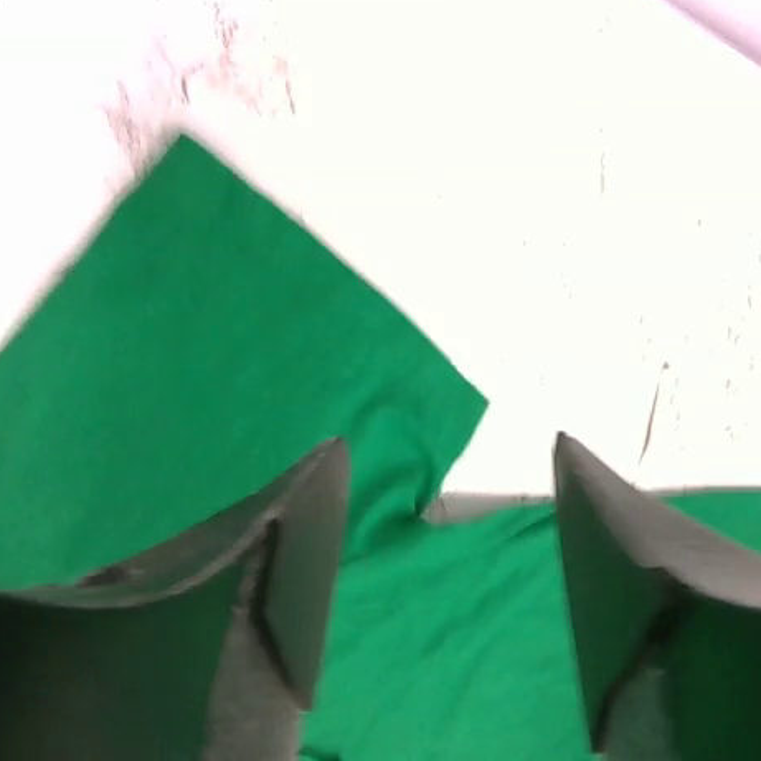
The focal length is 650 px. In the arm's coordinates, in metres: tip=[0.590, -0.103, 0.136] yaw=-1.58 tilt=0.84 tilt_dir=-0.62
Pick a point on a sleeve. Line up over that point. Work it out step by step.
Sleeve: at (215, 332)
Going straight down, the gripper lands at: (284, 360)
Error right in the picture ≈ -0.025 m
Error up in the picture ≈ 0.014 m
Picture right, in the arm's axes = (cos(yaw), sin(yaw)) = (cos(-1.58), sin(-1.58)) = (-0.009, -1.000)
Picture up, in the arm's axes = (-sin(yaw), cos(yaw)) = (1.000, -0.009)
Move = error right * picture right + error up * picture up = -0.025 * (-0.009, -1.000) + 0.014 * (1.000, -0.009) = (0.014, 0.025) m
Target = tip + move = (0.590, -0.103) + (0.014, 0.025) = (0.604, -0.078) m
Length of the move = sqrt(0.014^2 + 0.025^2) = 0.029 m
Lined up before the move (within 0.02 m)? 0.029 >= 0.02, so no
